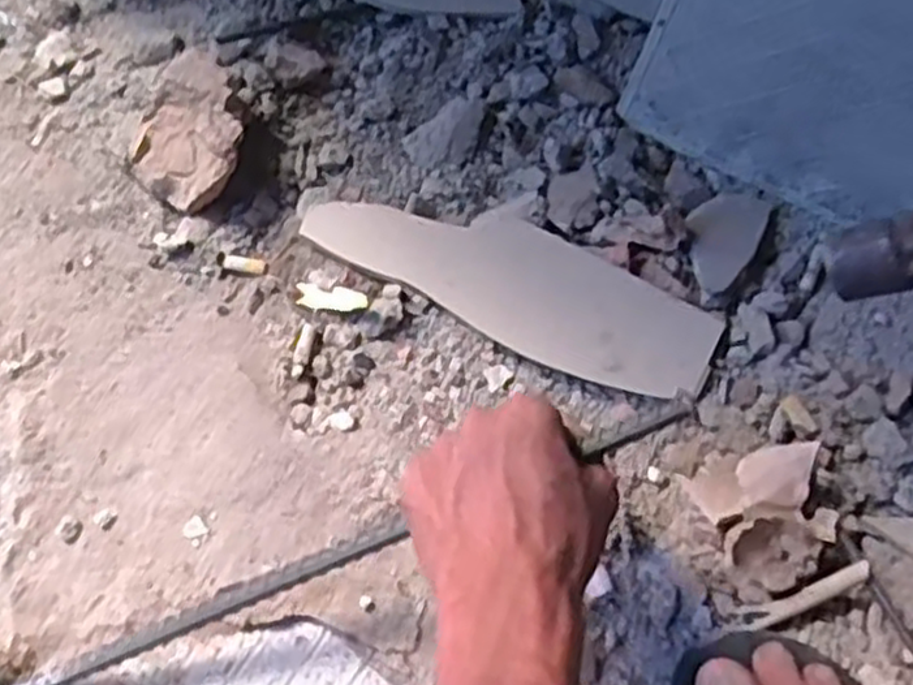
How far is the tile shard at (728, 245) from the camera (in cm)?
61.9
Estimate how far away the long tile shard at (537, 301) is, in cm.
59.7
